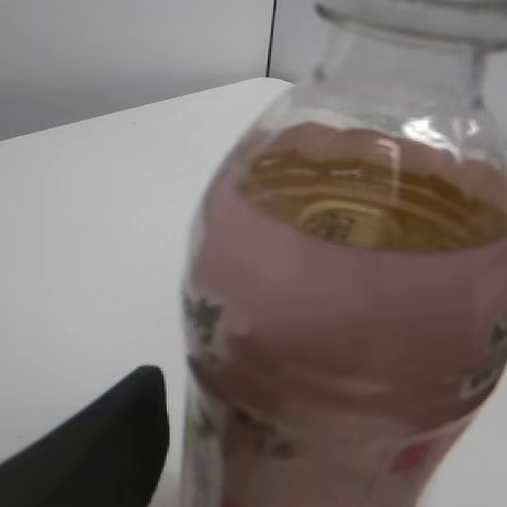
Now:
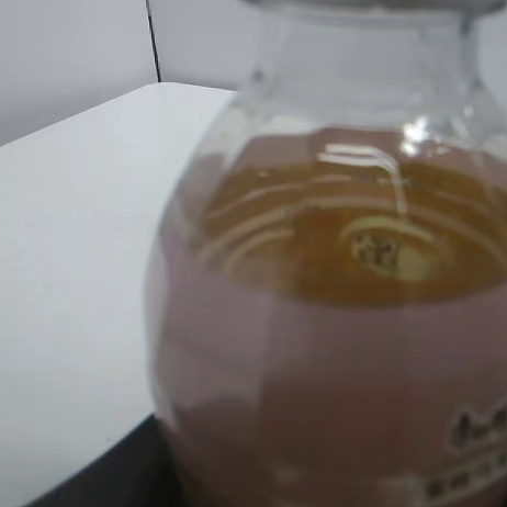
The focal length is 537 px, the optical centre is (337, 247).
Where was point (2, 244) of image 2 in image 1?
[144, 190]
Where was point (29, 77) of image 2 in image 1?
[164, 52]
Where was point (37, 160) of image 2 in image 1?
[167, 126]
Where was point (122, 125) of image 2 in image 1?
[237, 110]
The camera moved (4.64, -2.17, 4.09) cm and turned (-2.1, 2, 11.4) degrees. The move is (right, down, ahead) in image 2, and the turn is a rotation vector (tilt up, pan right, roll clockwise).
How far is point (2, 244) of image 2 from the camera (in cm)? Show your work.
Same point in image 1: (144, 190)
Lens distortion: small
Corrected for the turn = (144, 190) rotated by (2.1, -2, -11.4) degrees = (112, 211)
Disparity in x = 112 - 2 = 110 px
Pixels from centre = 112 - 337 = -225 px
Depth = (focal length * move right - pixels from centre * move ahead) / disparity = (537 * 4.64 - (-225) * 4.09) / 110 = (2491.68 - (-920.25)) / 110 = 3411.93 / 110 = 31.0 cm
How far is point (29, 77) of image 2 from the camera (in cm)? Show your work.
Same point in image 1: (164, 52)
Lens distortion: small
Corrected for the turn = (164, 52) rotated by (2.1, -2, -11.4) degrees = (103, 68)
Disparity in x = 103 - 29 = 74 px
Pixels from centre = 103 - 337 = -234 px
Depth = (focal length * move right - pixels from centre * move ahead) / disparity = (537 * 4.64 - (-234) * 4.09) / 74 = (2491.68 - (-957.06)) / 74 = 3448.74 / 74 = 46.6 cm
